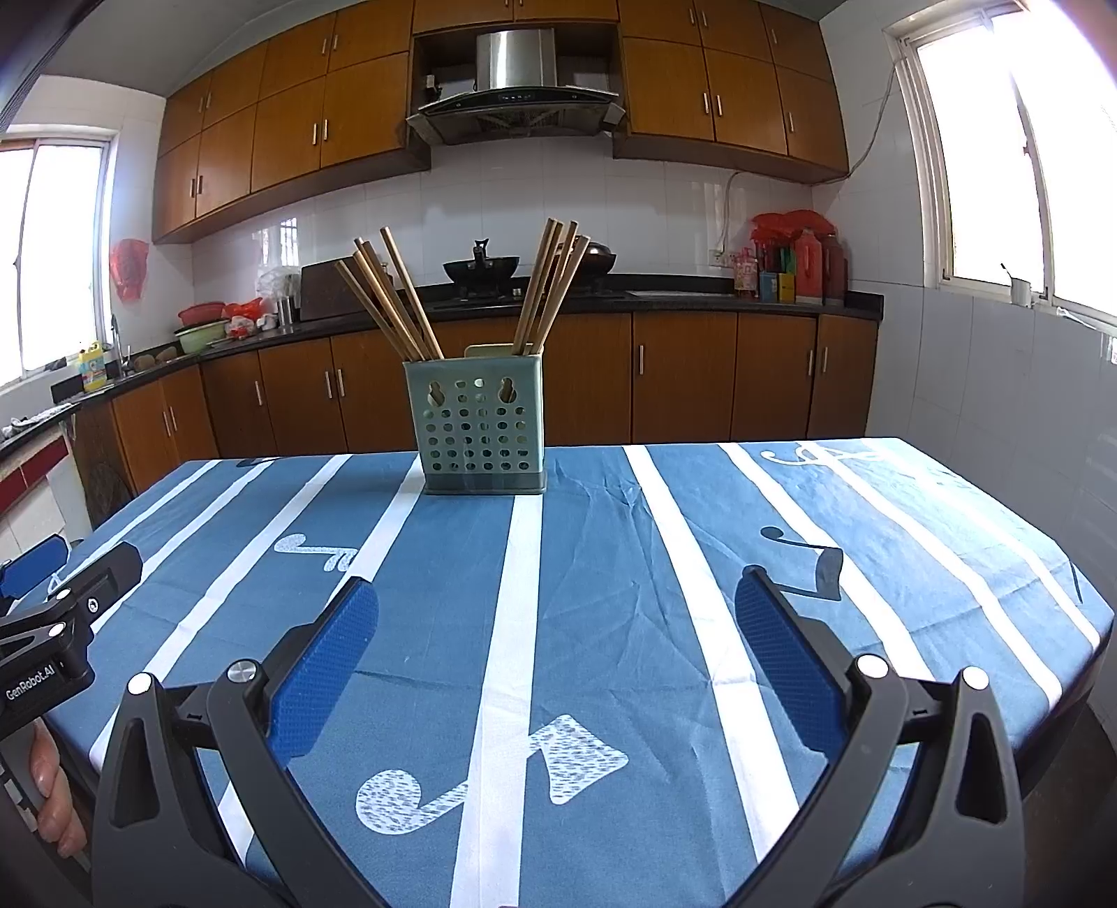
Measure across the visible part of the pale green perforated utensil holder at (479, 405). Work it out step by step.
Real size ≈ 12.8 cm
Edge pixels: (414, 422), (542, 417)
Apparent size = sqrt((542 - 414)^2 + (422 - 417)^2) = 128 px
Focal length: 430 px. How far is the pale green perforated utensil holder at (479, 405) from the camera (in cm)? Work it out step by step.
Depth = focal length * real size / apparent size = 430 * 12.8 / 128 = 43.0 cm
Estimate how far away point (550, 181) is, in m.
1.748
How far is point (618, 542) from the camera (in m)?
0.355
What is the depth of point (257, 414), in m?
1.530
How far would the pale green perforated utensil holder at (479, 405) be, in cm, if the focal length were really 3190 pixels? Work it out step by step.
Depth = focal length * real size / apparent size = 3190 * 12.8 / 128 = 319.0 cm
